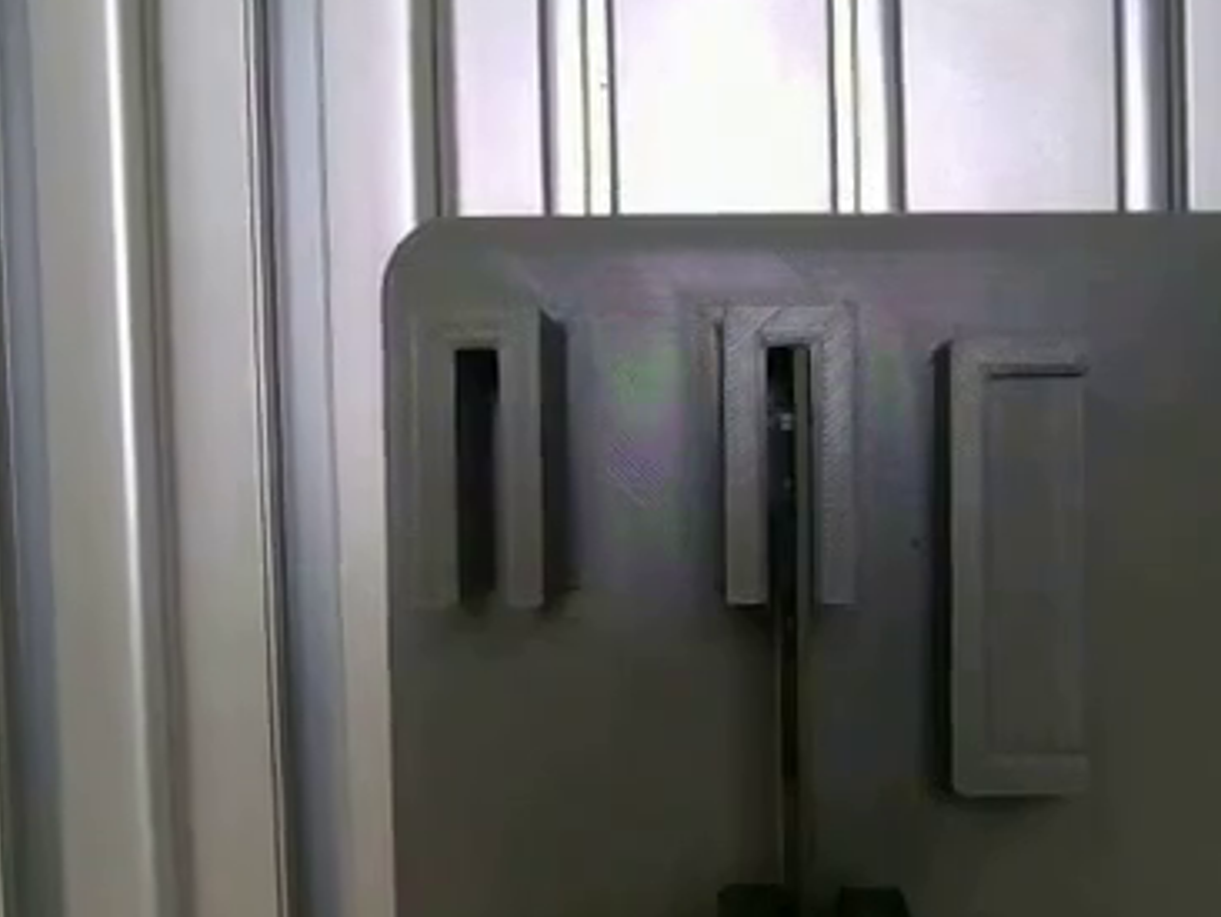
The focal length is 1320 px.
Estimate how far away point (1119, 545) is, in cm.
17.4
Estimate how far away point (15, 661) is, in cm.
18.3
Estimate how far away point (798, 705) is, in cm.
17.4
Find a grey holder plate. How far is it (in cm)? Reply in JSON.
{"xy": [1202, 495], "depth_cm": 17.4}
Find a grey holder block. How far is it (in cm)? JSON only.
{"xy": [1019, 391], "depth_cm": 16.8}
